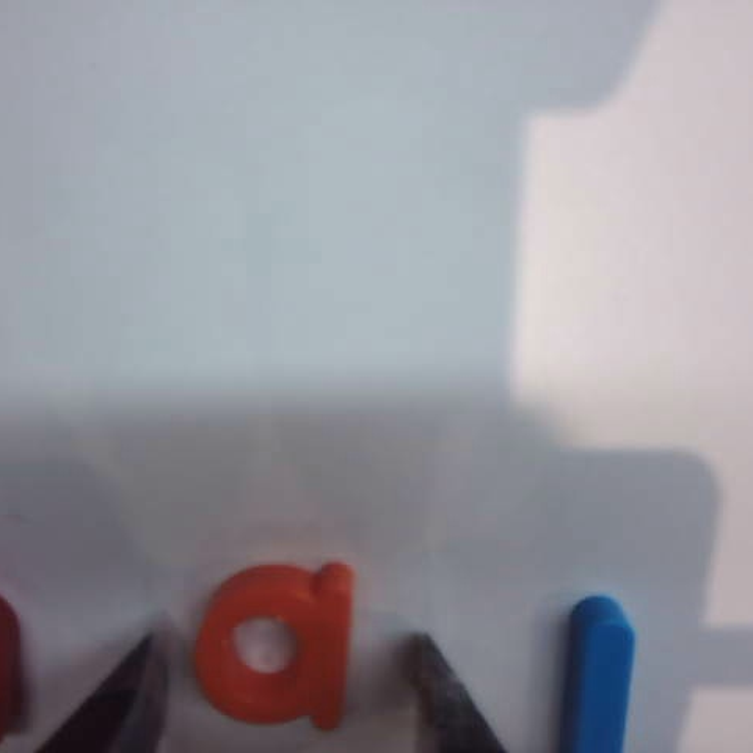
Input: how much to nudge the hand left or right for the straight light blue bar-shaped letter at (x=596, y=676)
Output: Right 41 millimeters
Input: Estimate the camera's range to the straight light blue bar-shaped letter at (x=596, y=676).
Output: 97 millimeters
